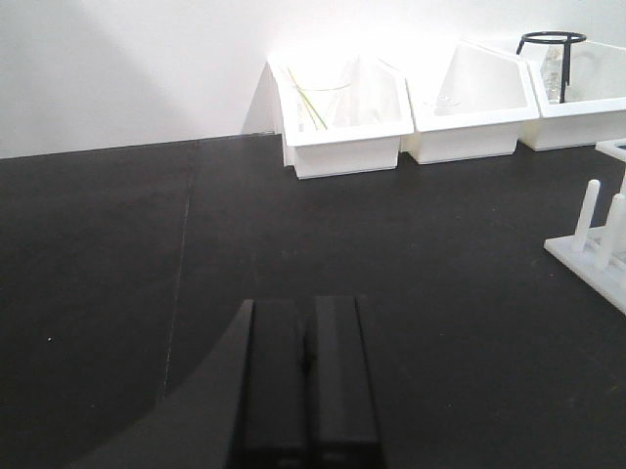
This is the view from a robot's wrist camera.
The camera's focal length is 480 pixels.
Tell me if pixel (160,96) is beyond 40 cm from the camera.
yes

From the camera, how far is pixel (383,326)? (in cm) No need to be exact.
36

Pixel (591,399) is how far from the camera? (in cm) No need to be exact.
29

Which is closer: pixel (352,268), pixel (151,338)?
pixel (151,338)

does the camera sit more than 30 cm from pixel (352,145)
yes

Could you estimate how far pixel (604,88) is from the camera? (in cm) No need to be exact.
68

Straight-line distance, pixel (604,88) to pixel (383,326)? (in cm) No need to be exact.
55

